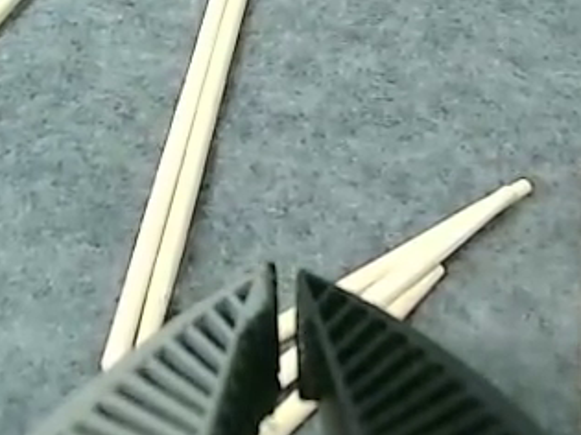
Let me know whether the surface at (155, 371) is farther from the camera than 20cm. (yes/no) Answer: no
Let me know whether the surface at (570, 290) is farther from the camera than 9cm. (yes/no) Answer: yes
How far does the surface at (235, 76) lie from the point of view of this shot (centimetres)? Answer: 24.3cm
Is the surface at (502, 310) at a shallower depth than the surface at (224, 117)? (yes/no) Answer: yes
Tell me how far into the scene the surface at (26, 164) sits, measured from the camera. Measure in centimetres. Answer: 22.7cm
